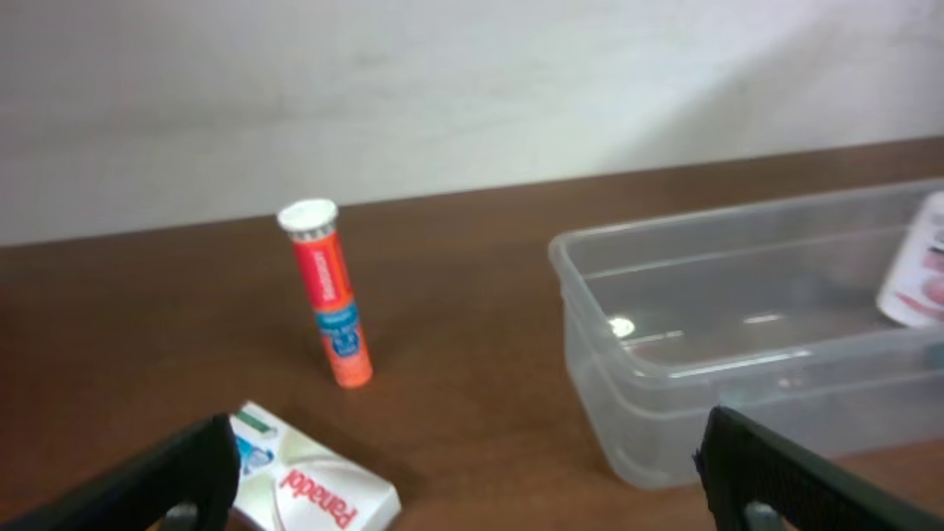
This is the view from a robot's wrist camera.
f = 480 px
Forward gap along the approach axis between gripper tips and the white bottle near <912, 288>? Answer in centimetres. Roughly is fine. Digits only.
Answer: 22
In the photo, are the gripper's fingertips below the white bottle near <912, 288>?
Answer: yes
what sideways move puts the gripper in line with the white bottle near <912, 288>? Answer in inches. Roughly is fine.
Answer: 12 right
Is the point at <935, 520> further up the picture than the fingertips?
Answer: no
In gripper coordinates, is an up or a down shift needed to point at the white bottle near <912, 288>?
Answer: down
